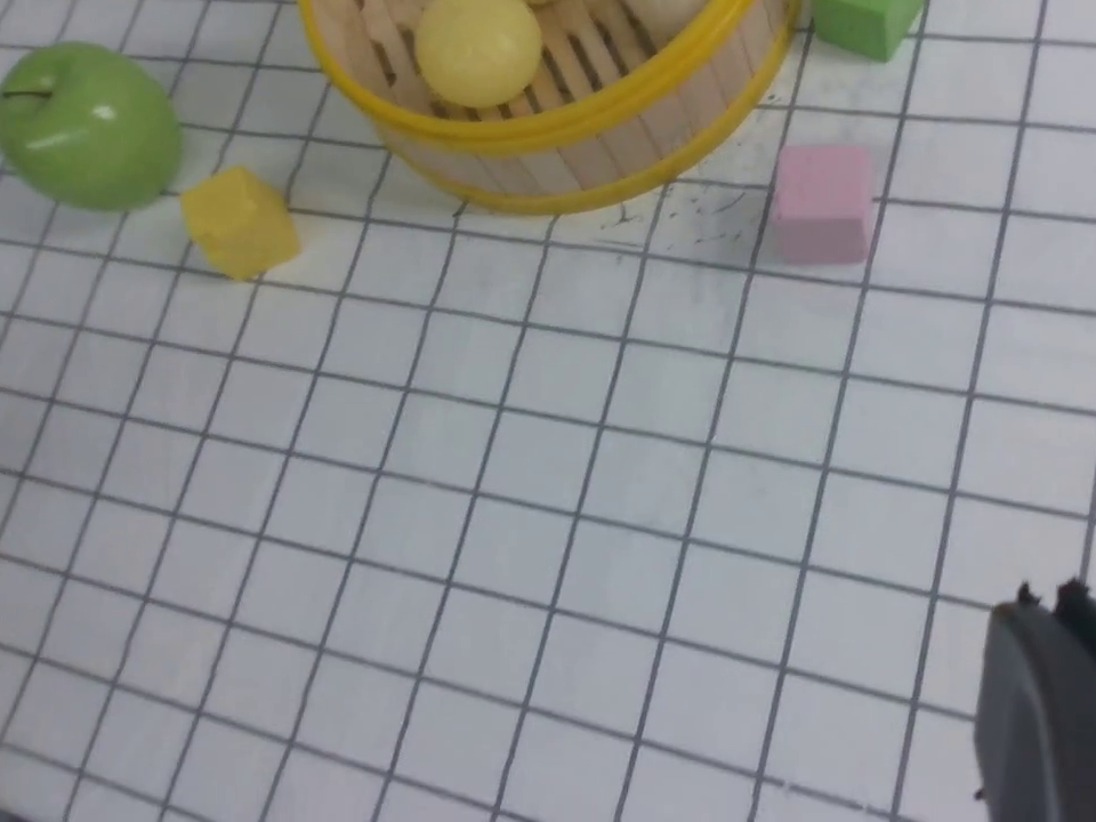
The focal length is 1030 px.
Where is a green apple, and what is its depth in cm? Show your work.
Position in the image: (88, 133)
Edges: (59, 200), (117, 53)
Span in pixels = sqrt((117 - 59)**2 + (200 - 53)**2) = 158 px
Physical span ~ 7.8 cm
Distance = focal length * physical span / span in pixels = 1030 * 7.8 / 158 = 50.8 cm
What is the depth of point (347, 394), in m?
0.49
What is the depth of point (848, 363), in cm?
41.9
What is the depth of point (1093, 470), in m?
0.38
